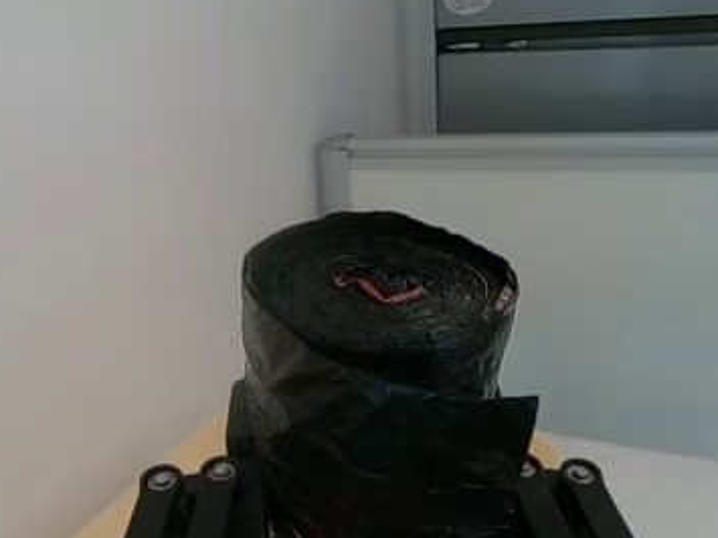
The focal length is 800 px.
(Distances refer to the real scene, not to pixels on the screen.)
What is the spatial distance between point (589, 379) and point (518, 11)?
522 mm

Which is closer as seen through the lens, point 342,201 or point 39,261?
point 39,261

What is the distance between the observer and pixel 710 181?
730 millimetres

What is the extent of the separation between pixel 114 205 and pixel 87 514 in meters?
0.217

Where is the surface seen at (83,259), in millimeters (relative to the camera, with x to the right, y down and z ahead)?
(-182, -6, 528)

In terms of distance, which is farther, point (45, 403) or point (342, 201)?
point (342, 201)

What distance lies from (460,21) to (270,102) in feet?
1.502

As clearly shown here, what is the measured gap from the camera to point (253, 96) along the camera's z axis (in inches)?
28.05

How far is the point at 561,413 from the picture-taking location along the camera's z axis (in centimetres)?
85.3

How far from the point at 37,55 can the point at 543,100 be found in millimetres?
775

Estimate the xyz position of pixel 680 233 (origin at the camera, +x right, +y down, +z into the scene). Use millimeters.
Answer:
(304, -33, 754)

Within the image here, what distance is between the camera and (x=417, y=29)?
1075 mm

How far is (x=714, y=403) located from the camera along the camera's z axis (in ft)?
2.587

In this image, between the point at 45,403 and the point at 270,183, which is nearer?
the point at 45,403

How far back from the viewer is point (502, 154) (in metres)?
0.789

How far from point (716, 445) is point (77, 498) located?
620mm

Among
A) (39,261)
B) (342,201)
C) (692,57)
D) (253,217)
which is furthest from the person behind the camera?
(692,57)

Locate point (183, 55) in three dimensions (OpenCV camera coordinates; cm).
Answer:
(-13.2, -16.0, 60.9)

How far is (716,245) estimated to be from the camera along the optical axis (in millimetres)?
745

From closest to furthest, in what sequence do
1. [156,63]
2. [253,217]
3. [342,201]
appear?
[156,63], [253,217], [342,201]

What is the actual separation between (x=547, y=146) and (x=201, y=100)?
333 mm

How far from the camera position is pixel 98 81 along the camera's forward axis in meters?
0.527

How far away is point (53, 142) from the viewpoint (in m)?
0.494
